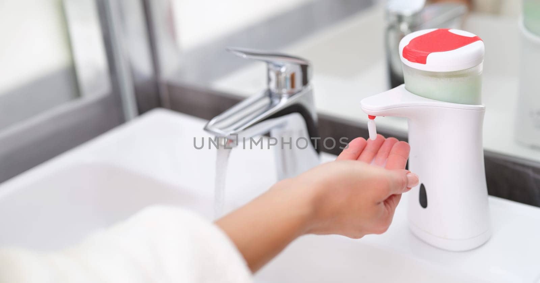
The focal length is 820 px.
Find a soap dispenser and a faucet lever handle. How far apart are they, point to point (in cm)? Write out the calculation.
Soap dispenser: pixel (441, 135), depth ~ 69.9 cm
Faucet lever handle: pixel (280, 70), depth ~ 79.4 cm
Difference across the image ~ 15.1 cm
Depth difference = 79.4 - 69.9 = 9.5 cm
Straight-line distance = sqrt(difference across the image**2 + depth difference**2) = sqrt(15.1**2 + 9.5**2) = 17.8 cm
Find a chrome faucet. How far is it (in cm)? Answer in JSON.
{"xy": [276, 114], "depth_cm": 79.6}
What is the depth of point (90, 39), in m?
1.023
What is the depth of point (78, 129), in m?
1.025
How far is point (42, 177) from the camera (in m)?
0.926
